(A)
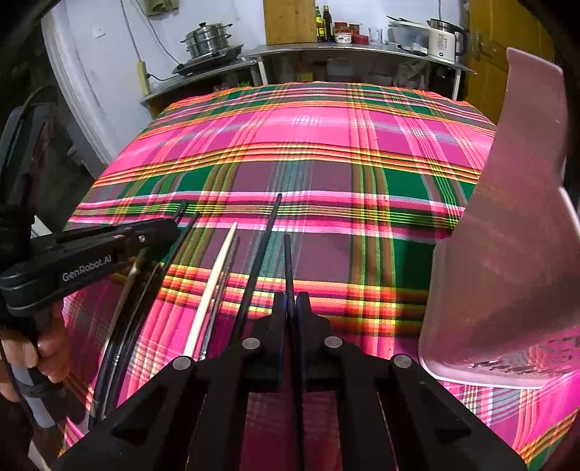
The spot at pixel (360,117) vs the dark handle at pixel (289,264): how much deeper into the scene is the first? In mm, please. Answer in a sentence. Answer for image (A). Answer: Subtracting the depth of the dark handle at pixel (289,264) from that of the spot at pixel (360,117) gives 99 millimeters.
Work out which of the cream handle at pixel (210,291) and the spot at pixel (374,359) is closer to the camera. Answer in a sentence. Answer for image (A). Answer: Comparing the cream handle at pixel (210,291) with the spot at pixel (374,359), the nearer to the camera is the spot at pixel (374,359).
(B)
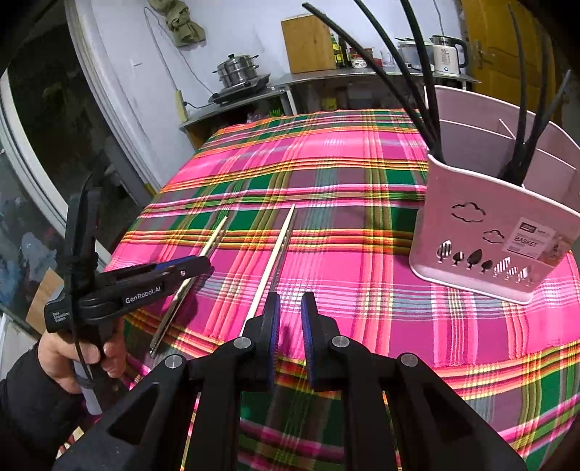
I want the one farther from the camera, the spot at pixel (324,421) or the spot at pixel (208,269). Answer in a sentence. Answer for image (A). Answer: Looking at the spot at pixel (324,421) and the spot at pixel (208,269), the one further back is the spot at pixel (208,269).
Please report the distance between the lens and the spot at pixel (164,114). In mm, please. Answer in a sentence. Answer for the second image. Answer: From where the picture was taken, the spot at pixel (164,114) is about 1046 millimeters away.
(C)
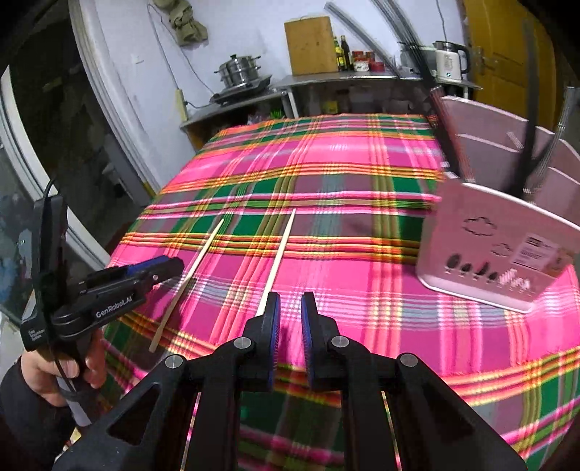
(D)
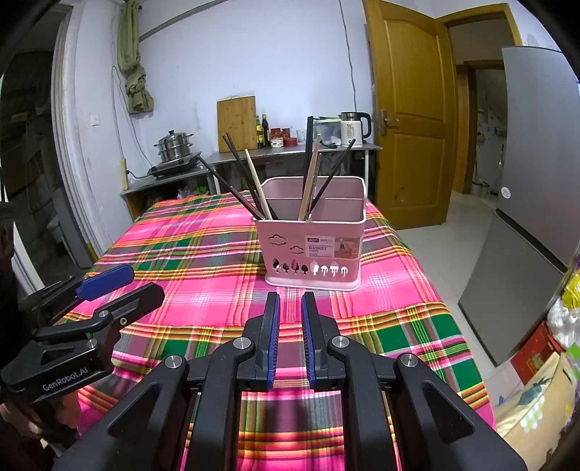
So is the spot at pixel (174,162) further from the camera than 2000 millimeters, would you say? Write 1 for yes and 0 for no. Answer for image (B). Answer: 0
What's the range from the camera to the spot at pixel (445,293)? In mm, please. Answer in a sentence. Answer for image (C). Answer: The camera sees the spot at pixel (445,293) at a depth of 158 millimeters.
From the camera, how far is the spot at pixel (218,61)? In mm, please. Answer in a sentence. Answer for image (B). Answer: The spot at pixel (218,61) sits 1186 millimeters from the camera.
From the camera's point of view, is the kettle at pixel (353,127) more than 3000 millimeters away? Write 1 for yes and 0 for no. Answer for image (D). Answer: 0
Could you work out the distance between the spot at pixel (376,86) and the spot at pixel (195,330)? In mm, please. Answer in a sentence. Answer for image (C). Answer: distance from the spot at pixel (376,86) to the spot at pixel (195,330) is roughly 1570 millimeters
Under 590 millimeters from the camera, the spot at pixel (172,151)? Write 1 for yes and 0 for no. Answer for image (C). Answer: 0
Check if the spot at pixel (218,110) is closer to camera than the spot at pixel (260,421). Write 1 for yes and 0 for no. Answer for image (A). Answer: 0
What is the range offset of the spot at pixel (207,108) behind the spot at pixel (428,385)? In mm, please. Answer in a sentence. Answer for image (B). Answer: The depth gap between the spot at pixel (428,385) and the farther spot at pixel (207,108) is 1155 millimeters.
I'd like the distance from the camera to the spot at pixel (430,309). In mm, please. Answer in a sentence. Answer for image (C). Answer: From the look of it, the spot at pixel (430,309) is 154 millimeters from the camera.
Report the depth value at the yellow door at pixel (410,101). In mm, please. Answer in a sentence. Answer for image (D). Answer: The distance from the camera to the yellow door at pixel (410,101) comes out to 1192 millimeters.
